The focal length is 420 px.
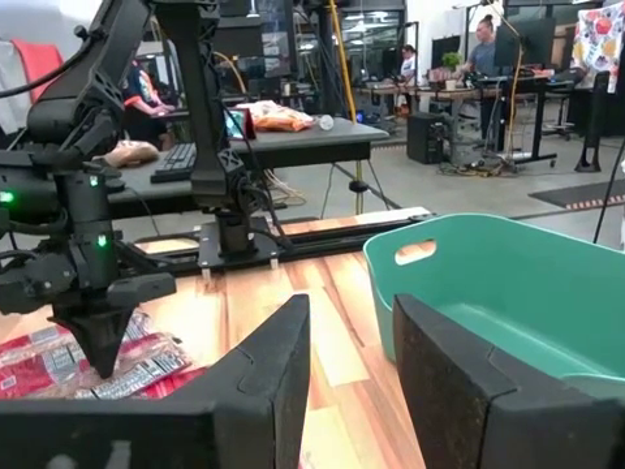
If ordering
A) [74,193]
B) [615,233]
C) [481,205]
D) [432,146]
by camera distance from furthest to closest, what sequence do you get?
1. [432,146]
2. [481,205]
3. [615,233]
4. [74,193]

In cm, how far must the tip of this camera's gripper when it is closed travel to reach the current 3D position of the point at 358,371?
34.6

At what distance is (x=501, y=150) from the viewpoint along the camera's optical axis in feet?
13.819

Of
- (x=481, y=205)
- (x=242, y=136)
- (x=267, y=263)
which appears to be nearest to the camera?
(x=267, y=263)

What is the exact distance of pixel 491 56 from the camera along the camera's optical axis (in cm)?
391.2

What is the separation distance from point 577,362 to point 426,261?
177 mm

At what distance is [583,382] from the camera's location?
24.1 cm

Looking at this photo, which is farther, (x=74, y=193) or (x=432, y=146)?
(x=432, y=146)

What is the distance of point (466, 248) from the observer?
1.617 ft

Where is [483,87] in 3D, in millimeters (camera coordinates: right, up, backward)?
(1579, 1349, -3859)

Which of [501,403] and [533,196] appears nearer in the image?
[501,403]

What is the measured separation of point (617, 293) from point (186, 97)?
0.544 meters

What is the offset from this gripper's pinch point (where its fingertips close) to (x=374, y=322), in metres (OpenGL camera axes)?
(0.064, -0.088, -0.402)

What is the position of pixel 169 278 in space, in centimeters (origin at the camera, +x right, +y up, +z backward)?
(-14.1, -4.3, -41.8)

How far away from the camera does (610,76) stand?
365.8 centimetres

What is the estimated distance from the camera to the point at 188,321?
0.546 metres

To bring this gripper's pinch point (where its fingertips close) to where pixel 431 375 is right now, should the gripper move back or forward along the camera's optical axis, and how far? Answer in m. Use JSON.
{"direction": "back", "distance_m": 0.029}

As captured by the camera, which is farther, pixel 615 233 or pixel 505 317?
pixel 615 233

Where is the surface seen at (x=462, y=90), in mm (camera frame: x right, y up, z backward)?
(1420, 1357, -3957)

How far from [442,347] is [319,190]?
3497mm

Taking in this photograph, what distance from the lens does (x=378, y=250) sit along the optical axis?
44.5 centimetres

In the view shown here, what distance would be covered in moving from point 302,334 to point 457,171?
14.457 feet

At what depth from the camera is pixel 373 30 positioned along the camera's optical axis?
4920 mm

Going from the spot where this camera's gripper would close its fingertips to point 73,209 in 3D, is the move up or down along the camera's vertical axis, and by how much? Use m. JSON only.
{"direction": "up", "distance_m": 0.043}

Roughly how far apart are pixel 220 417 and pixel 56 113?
1.485ft

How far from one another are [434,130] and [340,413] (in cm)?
449.6

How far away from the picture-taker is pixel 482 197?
3.420 metres
